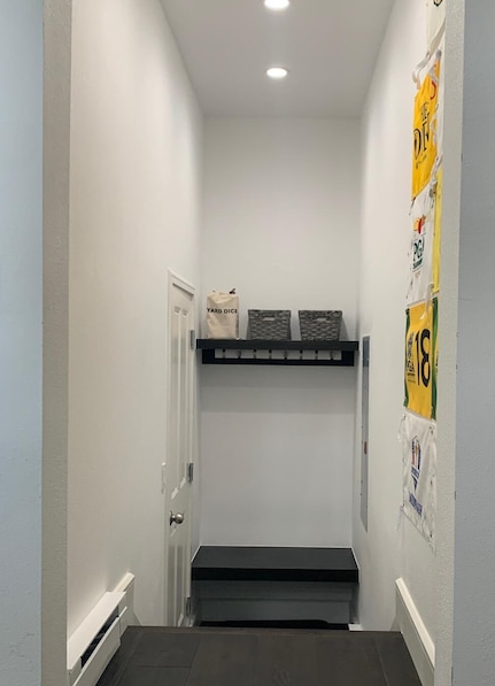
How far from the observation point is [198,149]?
444cm

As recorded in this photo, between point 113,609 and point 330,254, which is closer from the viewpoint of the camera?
point 113,609

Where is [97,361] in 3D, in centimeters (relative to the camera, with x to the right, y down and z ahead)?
(-46, 6, 215)

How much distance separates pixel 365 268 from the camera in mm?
4043

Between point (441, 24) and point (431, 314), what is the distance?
0.80 meters

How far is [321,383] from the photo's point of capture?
4.61 meters

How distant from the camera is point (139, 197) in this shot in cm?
275

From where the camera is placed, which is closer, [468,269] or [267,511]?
[468,269]

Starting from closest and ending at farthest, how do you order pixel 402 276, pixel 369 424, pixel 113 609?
pixel 113 609, pixel 402 276, pixel 369 424

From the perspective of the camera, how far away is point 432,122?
2.05 meters

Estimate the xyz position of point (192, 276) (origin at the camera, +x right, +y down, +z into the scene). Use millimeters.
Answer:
(-331, -402, 4262)

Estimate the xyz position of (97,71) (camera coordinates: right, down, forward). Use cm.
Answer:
(-45, -82, 218)

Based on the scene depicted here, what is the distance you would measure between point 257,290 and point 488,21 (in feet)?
11.3

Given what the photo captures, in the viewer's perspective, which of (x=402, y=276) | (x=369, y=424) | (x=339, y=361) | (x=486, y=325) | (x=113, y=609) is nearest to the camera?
(x=486, y=325)

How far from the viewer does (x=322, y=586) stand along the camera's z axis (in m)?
4.25

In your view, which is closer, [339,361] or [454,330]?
[454,330]

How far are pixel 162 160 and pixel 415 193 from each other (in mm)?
1373

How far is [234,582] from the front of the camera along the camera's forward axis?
13.9ft

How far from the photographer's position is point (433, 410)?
1928mm

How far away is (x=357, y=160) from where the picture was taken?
467 centimetres

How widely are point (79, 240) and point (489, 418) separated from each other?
1242 millimetres

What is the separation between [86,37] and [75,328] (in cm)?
85

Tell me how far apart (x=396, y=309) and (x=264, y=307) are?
200 centimetres
